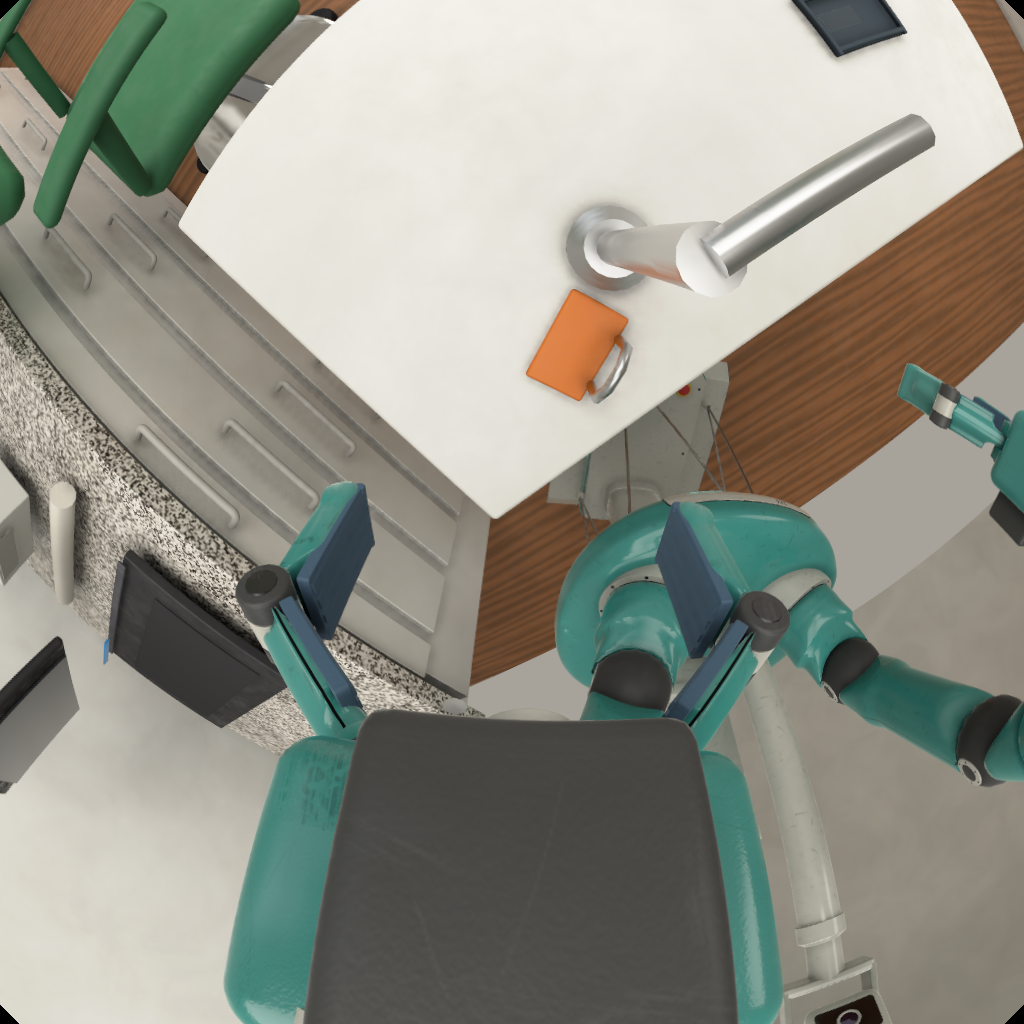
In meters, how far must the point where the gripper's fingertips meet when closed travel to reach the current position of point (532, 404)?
0.364

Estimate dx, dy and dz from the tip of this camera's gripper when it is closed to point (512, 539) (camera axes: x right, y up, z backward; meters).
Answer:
(0.000, -0.105, -1.546)

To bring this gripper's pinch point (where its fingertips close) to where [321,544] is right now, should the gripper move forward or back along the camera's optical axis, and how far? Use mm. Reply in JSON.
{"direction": "back", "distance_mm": 33}

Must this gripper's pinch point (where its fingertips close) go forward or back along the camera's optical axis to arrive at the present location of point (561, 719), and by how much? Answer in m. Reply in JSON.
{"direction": "back", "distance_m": 0.098}

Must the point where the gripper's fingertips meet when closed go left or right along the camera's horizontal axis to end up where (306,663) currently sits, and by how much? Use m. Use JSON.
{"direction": "left", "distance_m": 0.043}

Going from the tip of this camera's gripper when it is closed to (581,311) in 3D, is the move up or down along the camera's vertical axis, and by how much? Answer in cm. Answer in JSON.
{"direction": "up", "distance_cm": 21.0}

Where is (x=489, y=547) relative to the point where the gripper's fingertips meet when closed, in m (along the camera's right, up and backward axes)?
(-0.092, -0.139, -1.575)

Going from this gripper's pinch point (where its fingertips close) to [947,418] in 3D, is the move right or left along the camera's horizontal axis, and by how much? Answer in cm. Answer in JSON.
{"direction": "right", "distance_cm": 26.0}

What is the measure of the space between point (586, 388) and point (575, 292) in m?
0.108

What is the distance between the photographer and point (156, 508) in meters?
0.507

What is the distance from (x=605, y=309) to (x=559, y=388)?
0.102 metres

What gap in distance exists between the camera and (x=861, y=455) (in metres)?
1.365

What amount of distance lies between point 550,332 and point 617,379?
0.094 meters

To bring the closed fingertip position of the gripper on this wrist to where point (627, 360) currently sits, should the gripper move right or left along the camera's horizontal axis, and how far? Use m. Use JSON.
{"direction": "right", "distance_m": 0.108}

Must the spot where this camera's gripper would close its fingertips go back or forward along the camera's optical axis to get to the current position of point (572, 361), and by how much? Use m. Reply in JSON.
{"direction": "forward", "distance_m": 0.301}

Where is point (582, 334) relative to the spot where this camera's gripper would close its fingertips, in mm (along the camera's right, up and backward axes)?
(72, 189, -283)

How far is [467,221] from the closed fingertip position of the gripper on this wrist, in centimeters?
37.3

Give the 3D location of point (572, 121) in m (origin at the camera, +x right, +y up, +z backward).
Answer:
(0.059, 0.380, -0.292)

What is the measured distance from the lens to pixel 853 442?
1.337m

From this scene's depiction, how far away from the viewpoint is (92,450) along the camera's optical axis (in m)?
0.438
